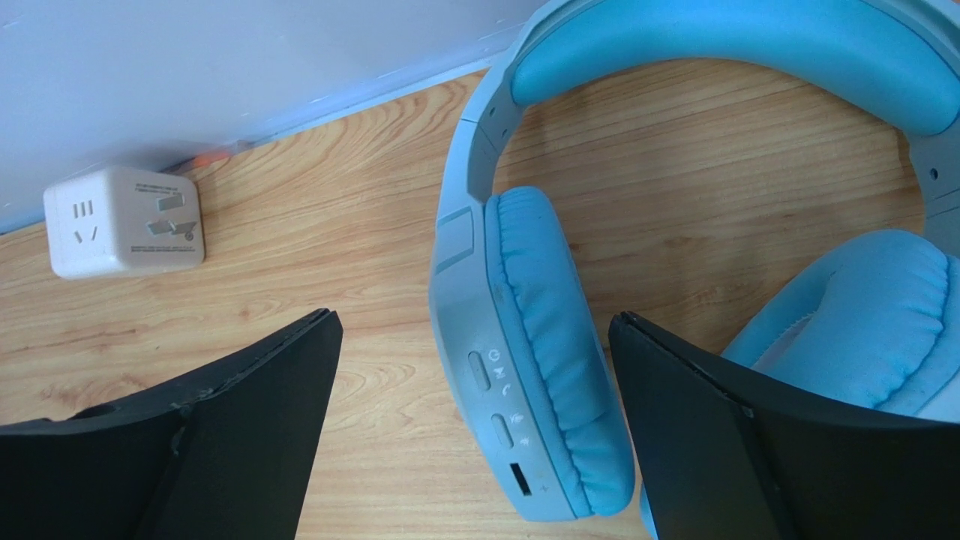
- the light-blue headphones left or right of hand: right
